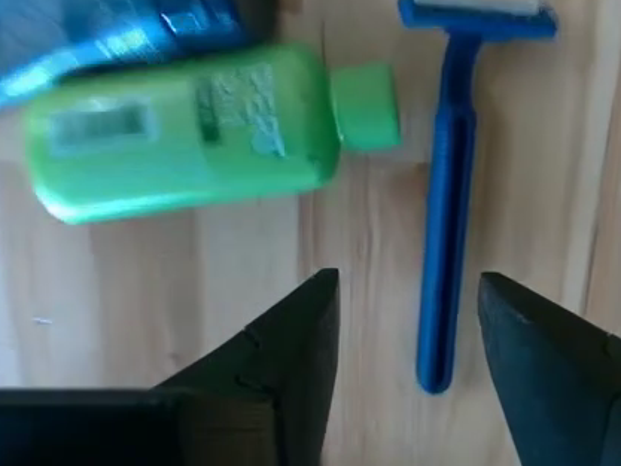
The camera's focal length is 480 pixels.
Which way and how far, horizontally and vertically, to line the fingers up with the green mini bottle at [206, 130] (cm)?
4.9 centimeters to the left; 3.5 centimeters up
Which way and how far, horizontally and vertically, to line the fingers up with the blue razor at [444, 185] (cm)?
1.2 centimeters to the right; 1.8 centimeters up
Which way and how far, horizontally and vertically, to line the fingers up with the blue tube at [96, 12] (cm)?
7.5 centimeters to the left; 6.2 centimeters up
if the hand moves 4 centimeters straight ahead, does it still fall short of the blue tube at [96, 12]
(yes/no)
no
